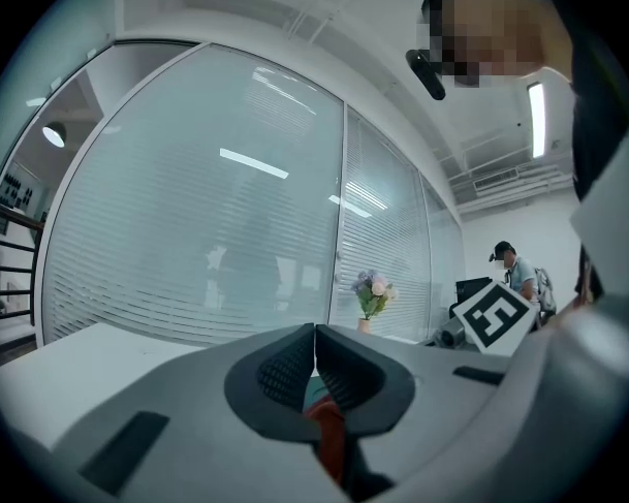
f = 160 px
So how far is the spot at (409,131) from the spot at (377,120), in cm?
about 90.0 centimetres

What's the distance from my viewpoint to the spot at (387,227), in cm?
about 87.8 centimetres

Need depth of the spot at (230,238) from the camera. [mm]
about 451 millimetres

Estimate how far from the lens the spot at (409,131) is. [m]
about 1.541 metres

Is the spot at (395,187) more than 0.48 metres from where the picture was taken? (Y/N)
Y

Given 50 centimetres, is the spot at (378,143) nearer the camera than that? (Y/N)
N

